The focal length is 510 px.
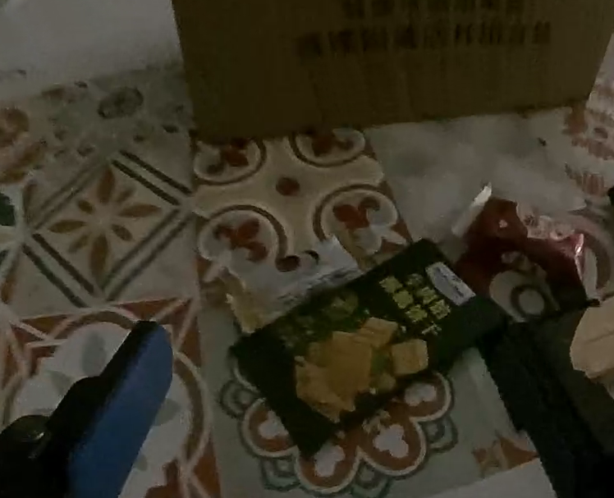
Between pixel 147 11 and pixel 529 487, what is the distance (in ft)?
1.369

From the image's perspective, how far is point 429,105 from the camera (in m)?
0.248

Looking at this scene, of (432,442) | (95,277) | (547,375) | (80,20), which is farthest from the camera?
(80,20)

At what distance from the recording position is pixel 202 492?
0.148 m

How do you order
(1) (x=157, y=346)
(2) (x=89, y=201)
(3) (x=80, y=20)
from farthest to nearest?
(3) (x=80, y=20), (2) (x=89, y=201), (1) (x=157, y=346)

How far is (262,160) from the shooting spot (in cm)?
24.5

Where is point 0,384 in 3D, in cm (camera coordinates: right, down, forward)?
(-12.4, 5.7, 17.2)

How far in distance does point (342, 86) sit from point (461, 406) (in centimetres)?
15.3

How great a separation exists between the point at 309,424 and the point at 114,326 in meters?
0.087

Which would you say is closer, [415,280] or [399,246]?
[415,280]

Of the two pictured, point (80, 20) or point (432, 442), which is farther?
point (80, 20)

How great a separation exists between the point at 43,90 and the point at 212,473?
0.284 meters

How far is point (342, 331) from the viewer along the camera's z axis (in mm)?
171

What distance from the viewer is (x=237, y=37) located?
203 millimetres

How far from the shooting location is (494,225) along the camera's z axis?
0.188 meters

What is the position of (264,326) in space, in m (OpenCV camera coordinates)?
(-0.015, 0.028, 0.181)

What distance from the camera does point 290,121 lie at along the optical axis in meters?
0.245

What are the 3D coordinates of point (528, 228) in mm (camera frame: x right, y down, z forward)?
(86, -7, 183)

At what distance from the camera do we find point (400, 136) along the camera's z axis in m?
0.251

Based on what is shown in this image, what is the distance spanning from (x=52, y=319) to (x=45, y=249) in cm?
4.1

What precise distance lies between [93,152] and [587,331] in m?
0.254

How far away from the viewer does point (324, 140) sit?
0.251 meters

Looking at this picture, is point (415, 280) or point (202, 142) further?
point (202, 142)
